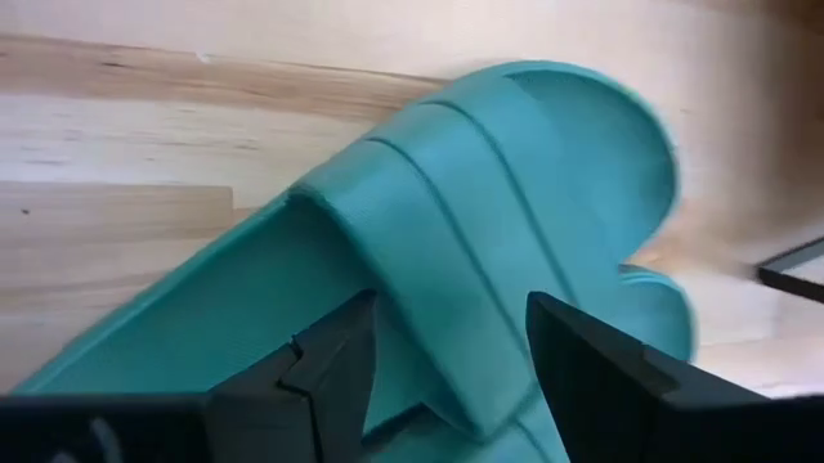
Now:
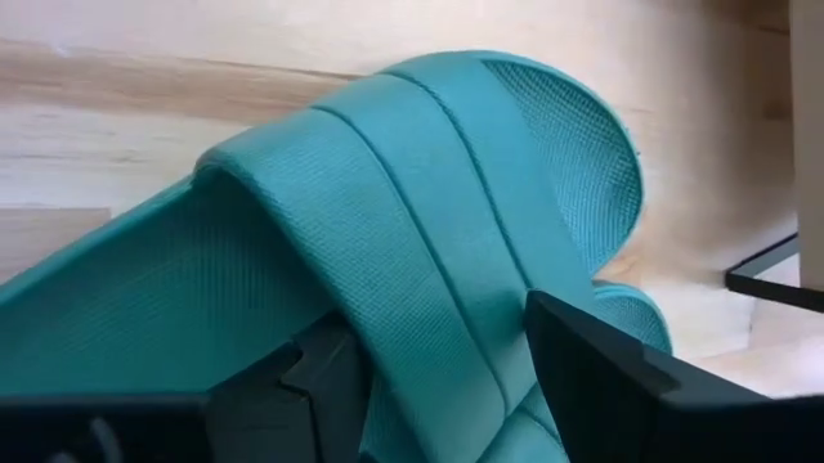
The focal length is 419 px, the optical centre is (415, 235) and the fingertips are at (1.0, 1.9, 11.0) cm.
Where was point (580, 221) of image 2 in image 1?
[613, 215]
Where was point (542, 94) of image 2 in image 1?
[584, 99]
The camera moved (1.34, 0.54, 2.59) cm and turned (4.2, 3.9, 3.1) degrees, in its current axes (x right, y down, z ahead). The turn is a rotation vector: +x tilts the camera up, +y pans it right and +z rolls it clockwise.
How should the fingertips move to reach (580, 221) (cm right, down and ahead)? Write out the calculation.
In image 1: (613, 215)
Lens distortion: small
Without the rotation = (613, 215) rotated by (-4.2, -3.9, -3.1) degrees = (578, 236)
Shift in y = 236 - 221 = 15 px
Pixels from centre = 236 - 235 = 1 px
Depth = (focal length × move down - pixels from centre × move ahead) / shift = (419 × 0.54 - 1 × 2.59) / 15 = (226.26 - 2.59) / 15 = 223.67 / 15 = 14.9 cm
Right of the camera = (x - centre x) × depth / focal length = (580 - 415) × 14.9 / 419 = 5.9 cm
Down from the camera = (y - centre y) × depth / focal length = (221 - 235) × 14.9 / 419 = -0.5 cm
From the fingertips = (right, down, depth) - fingertips = (5.9, -0.5, 14.9) - (1.0, 1.9, 11.0) = (4.9, -2.4, 3.9) cm
Between the fingers? no
